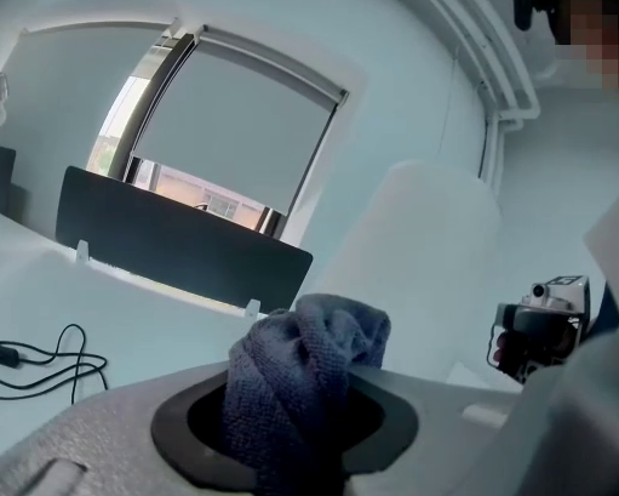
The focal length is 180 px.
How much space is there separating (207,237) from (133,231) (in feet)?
0.686

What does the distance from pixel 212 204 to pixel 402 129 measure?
1.055 metres

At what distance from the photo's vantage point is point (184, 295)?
1.449 feet

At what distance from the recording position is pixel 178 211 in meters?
0.407

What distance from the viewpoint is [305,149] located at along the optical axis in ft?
2.525

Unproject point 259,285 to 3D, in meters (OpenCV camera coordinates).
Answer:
(-0.149, 0.113, 0.527)

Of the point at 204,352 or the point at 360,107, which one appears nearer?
the point at 204,352

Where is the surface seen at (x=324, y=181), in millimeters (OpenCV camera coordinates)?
(53, -236, 639)

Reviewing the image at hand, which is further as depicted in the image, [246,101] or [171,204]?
[246,101]

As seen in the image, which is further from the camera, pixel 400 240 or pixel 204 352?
pixel 400 240

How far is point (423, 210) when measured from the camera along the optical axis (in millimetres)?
859

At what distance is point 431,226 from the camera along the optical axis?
90.9cm

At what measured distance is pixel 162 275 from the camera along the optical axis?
1.346 feet

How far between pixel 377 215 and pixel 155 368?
1.013 meters

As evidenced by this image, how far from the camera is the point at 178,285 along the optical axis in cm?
43.2

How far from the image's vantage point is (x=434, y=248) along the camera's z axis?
37.36 inches

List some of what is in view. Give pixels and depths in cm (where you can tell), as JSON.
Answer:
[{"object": "white lamp shade", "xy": [417, 245], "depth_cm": 88.3}, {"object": "cloth", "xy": [304, 360]}]

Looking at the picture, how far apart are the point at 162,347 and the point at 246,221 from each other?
32.01 inches
